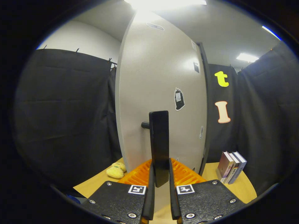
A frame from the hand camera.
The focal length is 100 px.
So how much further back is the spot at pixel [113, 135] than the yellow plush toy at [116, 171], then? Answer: 55.0 centimetres
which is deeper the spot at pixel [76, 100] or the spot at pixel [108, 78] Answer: The spot at pixel [108, 78]
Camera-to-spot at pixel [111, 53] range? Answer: 156.9 centimetres
